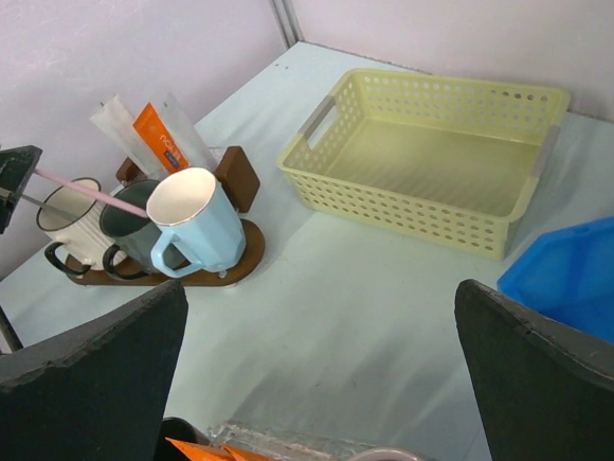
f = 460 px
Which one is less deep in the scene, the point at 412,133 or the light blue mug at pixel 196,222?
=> light blue mug at pixel 196,222
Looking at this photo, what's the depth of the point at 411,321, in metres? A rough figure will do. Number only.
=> 0.47
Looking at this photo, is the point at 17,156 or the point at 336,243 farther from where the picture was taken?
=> point at 336,243
